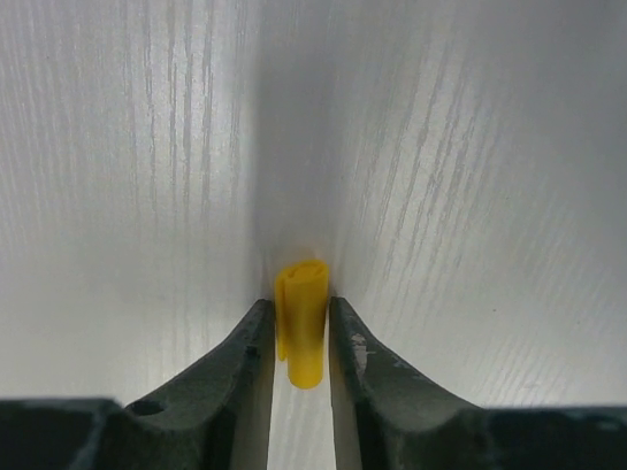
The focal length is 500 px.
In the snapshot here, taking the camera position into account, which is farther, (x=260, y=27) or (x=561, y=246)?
(x=561, y=246)

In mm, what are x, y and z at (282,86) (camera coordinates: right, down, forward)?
(-8, -36, 121)

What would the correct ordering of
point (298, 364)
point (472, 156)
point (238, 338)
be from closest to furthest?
point (238, 338)
point (472, 156)
point (298, 364)

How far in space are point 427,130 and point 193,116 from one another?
0.192 ft

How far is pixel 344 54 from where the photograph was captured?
0.386 feet

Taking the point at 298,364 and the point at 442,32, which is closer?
the point at 442,32

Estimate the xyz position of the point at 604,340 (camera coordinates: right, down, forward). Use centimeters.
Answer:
(9.3, 3.4, 15.8)

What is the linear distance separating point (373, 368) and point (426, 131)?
0.210ft

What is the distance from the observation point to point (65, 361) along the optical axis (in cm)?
16.2

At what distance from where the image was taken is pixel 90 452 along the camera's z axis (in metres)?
0.032

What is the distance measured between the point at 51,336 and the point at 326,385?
3.57 inches

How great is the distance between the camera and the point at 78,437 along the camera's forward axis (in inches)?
1.29

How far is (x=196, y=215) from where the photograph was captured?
13.7 cm

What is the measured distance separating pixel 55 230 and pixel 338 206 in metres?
0.080

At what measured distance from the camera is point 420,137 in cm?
12.7

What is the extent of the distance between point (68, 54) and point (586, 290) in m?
0.155

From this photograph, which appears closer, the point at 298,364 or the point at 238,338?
the point at 238,338

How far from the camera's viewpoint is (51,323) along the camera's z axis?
15.4 cm

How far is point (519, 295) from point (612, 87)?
0.062 m

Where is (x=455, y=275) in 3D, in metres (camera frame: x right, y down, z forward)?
(0.042, 0.012, 0.146)

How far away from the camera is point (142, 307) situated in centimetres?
15.1

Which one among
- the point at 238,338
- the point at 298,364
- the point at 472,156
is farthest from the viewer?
the point at 298,364

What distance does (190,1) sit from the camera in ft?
0.368
